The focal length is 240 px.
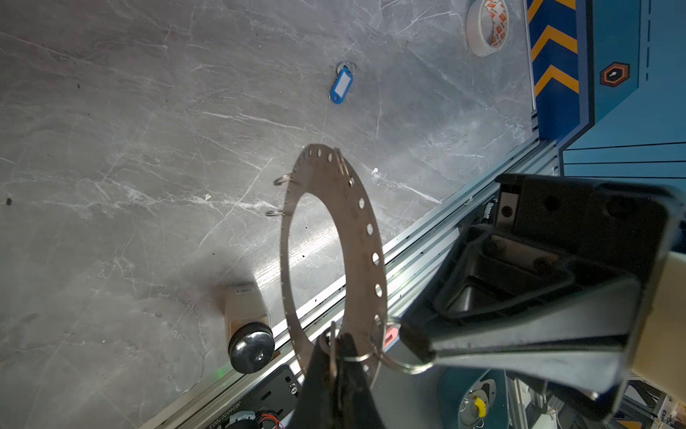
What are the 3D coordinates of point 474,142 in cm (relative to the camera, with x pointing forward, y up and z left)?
(49.8, 13.0, -29.1)

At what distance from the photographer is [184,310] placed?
11.64 inches

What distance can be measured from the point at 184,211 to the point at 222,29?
0.201 metres

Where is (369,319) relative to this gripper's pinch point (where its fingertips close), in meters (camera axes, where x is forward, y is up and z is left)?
(0.012, 0.006, -0.016)

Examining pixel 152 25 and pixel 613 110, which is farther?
pixel 613 110

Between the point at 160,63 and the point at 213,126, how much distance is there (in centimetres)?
7.3

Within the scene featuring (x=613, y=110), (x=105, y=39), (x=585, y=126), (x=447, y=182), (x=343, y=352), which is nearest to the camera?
(x=343, y=352)

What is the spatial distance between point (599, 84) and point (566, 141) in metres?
0.131

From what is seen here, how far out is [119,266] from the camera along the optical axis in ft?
0.857

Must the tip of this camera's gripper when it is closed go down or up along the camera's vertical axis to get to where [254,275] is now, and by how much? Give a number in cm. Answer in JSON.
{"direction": "down", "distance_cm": 3.3}

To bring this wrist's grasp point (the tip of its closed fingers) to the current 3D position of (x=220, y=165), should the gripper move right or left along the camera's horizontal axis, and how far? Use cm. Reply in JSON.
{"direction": "left", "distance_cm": 13.8}

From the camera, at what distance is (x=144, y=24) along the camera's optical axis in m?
0.245

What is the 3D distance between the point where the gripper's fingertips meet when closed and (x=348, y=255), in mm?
44

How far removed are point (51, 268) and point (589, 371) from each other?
0.404 meters

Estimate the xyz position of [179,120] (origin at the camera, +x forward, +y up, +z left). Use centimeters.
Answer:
(26.9, 9.4, 17.3)

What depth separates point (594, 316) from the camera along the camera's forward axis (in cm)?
8.5

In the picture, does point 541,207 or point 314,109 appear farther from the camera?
point 314,109

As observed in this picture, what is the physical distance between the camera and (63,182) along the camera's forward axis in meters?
0.233

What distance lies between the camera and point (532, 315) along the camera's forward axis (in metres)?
0.083

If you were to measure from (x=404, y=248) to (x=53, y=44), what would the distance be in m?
0.501

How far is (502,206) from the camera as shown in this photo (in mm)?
139

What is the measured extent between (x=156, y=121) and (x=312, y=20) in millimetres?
226

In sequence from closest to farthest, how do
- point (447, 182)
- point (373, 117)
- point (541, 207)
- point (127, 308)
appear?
point (541, 207) → point (127, 308) → point (373, 117) → point (447, 182)

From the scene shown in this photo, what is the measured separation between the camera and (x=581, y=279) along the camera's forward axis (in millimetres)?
94

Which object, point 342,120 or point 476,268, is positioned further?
point 342,120

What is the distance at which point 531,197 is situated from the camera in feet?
0.408

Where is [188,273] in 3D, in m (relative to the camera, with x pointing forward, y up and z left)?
(0.292, -0.072, 0.177)
